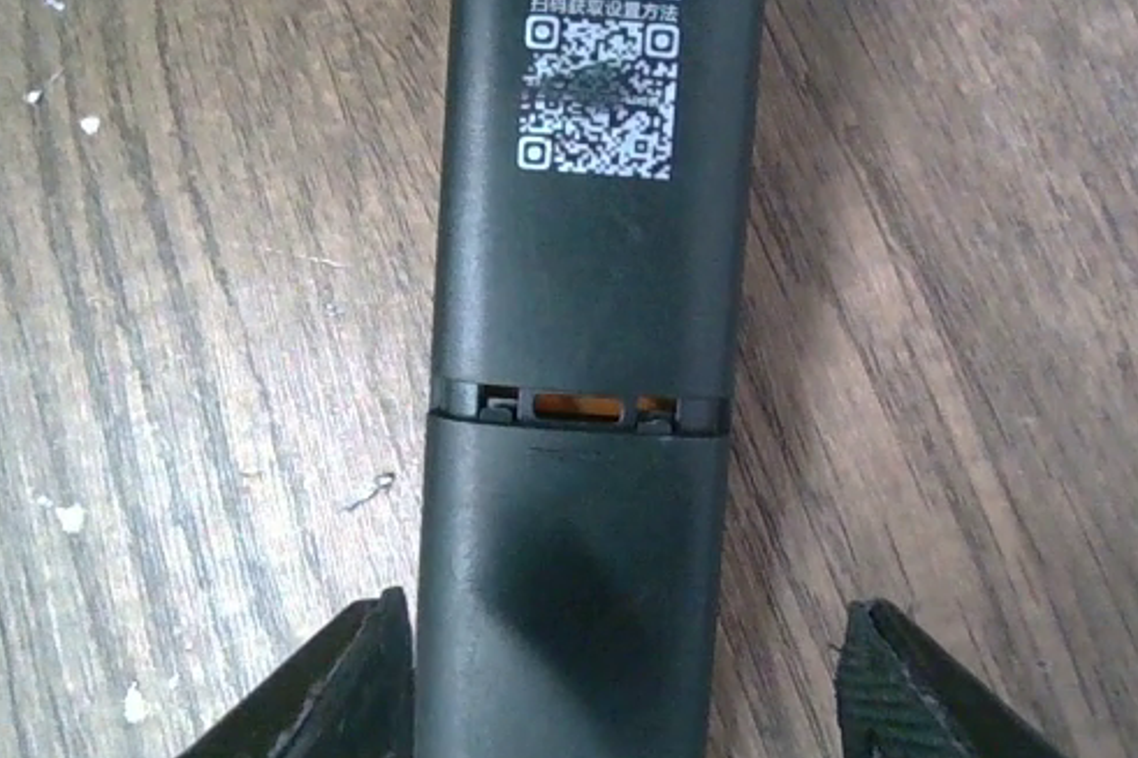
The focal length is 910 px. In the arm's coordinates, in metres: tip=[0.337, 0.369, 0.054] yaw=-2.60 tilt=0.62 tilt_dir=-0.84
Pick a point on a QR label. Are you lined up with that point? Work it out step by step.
QR label: pixel (603, 28)
Going straight down, the gripper lands at: (675, 630)
Error right in the image ≈ -0.007 m
Error up in the image ≈ 0.072 m
Image right, in the arm's axes = (cos(yaw), sin(yaw)) = (cos(-2.60), sin(-2.60)) = (-0.857, -0.516)
Image up, in the arm's axes = (-sin(yaw), cos(yaw)) = (0.516, -0.857)
Move = error right * image right + error up * image up = -0.007 * (-0.857, -0.516) + 0.072 * (0.516, -0.857) = (0.043, -0.058) m
Goal = tip + move = (0.337, 0.369) + (0.043, -0.058) = (0.380, 0.311) m
Distance to move = sqrt(0.043^2 + (-0.058)^2) = 0.072 m
Lined up (within 0.02 m)? 0.072 >= 0.02, so no
